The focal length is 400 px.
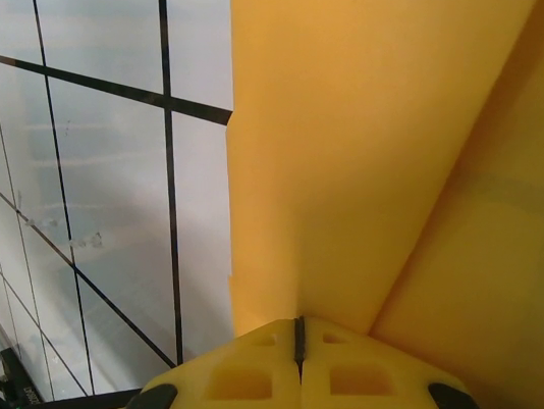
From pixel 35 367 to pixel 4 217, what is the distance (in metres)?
0.151

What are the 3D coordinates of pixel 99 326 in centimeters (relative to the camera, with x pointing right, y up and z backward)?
(-8.9, -6.3, -21.3)

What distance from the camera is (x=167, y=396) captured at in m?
0.062

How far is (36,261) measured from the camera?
0.911ft

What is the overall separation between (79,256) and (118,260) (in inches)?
1.91

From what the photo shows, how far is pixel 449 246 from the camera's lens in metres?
0.065

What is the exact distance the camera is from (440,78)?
0.058 m

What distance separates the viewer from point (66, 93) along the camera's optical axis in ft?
0.552

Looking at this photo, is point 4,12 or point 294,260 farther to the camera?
point 4,12

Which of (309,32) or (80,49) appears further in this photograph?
(80,49)

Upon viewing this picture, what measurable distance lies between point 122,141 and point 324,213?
0.090m

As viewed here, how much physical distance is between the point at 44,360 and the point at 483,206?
0.377 meters

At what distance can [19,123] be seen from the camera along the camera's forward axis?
0.745ft

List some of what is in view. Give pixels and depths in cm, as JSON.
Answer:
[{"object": "paper", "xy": [374, 97], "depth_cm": 6.7}]

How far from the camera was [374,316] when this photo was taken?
0.080m

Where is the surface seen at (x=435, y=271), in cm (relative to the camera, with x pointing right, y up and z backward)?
(2.8, -1.2, -6.8)

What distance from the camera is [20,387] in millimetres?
411

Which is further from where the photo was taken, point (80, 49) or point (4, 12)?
point (4, 12)
